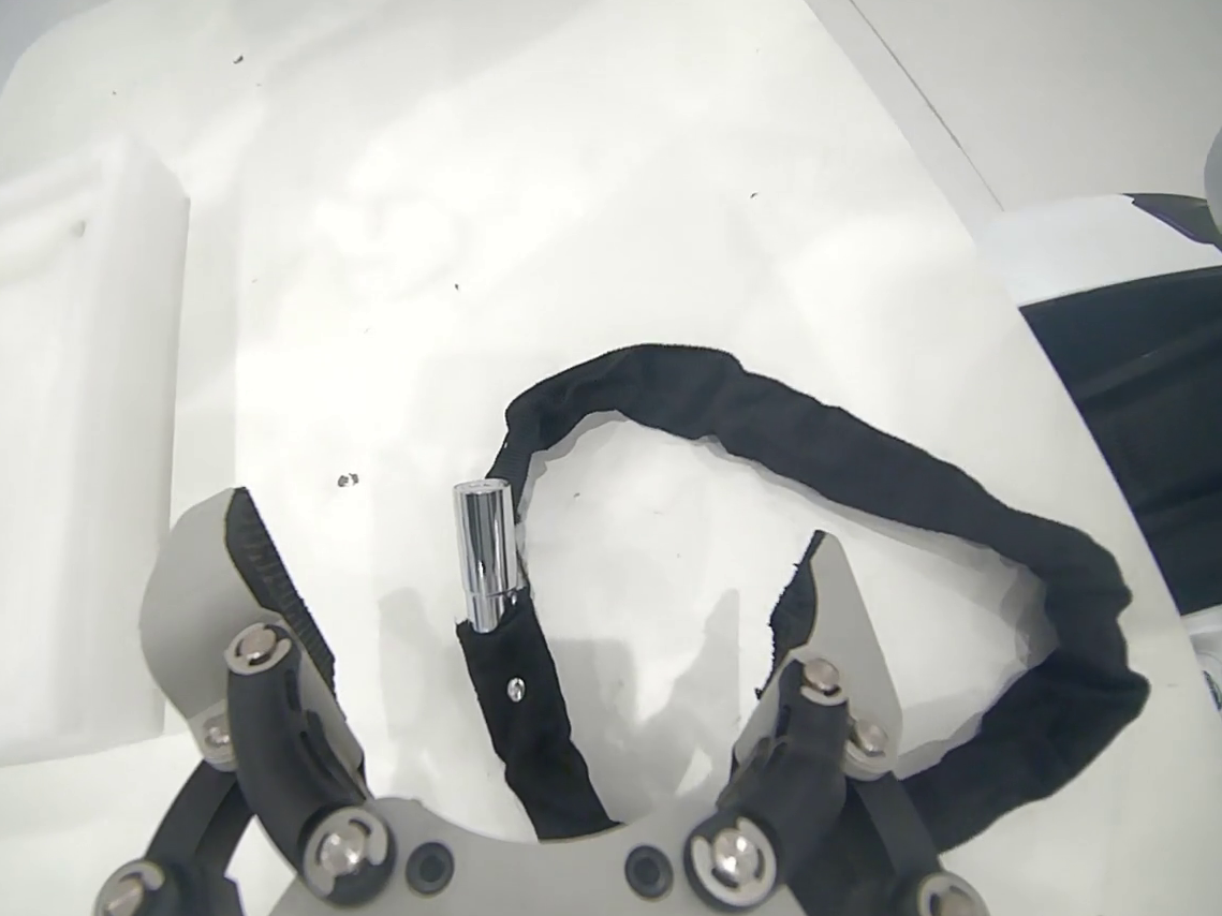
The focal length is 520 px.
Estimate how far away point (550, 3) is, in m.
0.30
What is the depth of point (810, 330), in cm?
20.9
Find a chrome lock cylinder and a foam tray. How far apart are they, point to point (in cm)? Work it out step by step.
Chrome lock cylinder: at (483, 557), depth ≈ 16.4 cm
Foam tray: at (25, 362), depth ≈ 21.9 cm
Difference across the image ≈ 23.3 cm
Depth difference = 21.9 - 16.4 = 5.5 cm
Distance = sqrt(difference across the image^2 + depth difference^2) = sqrt(23.3^2 + 5.5^2) = 23.9 cm
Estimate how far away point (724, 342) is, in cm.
21.1
